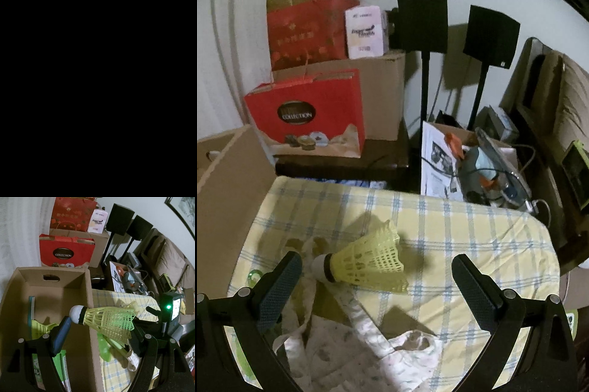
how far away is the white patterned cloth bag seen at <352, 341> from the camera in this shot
Roughly 10.9 cm.
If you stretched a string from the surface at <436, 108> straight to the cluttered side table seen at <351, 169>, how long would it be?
Roughly 58.7 cm.
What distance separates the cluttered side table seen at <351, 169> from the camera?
Roughly 50.2 cm.
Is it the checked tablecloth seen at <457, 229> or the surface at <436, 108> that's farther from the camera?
The surface at <436, 108>.
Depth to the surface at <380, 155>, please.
Roughly 52.5 cm.
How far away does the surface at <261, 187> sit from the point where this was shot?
Roughly 19.1 cm.
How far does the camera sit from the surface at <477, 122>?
Roughly 83.8 cm.
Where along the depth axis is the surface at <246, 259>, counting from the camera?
Roughly 15.2 cm.
